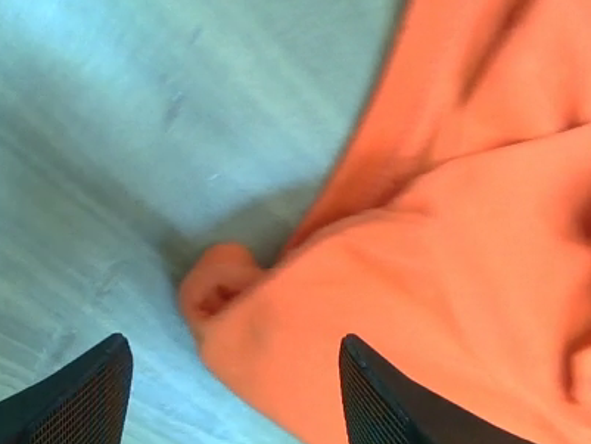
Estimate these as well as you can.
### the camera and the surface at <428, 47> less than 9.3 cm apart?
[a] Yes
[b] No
b

